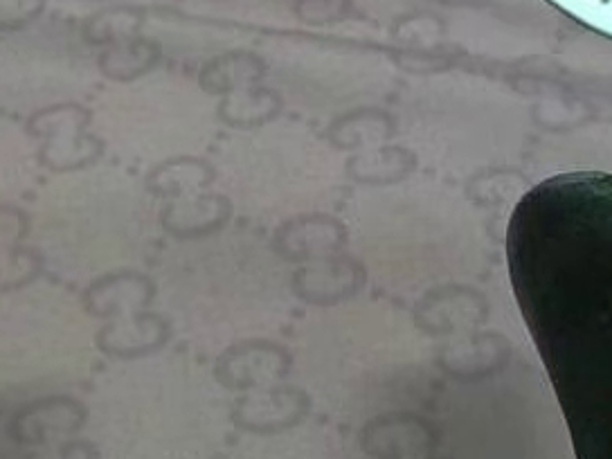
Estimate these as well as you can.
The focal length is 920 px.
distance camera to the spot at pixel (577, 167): 6.7 in
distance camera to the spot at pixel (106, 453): 5.3 in
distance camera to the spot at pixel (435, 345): 5.9 in
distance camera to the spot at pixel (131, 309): 5.8 in
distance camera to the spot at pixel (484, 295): 6.2 in
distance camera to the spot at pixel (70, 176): 6.2 in
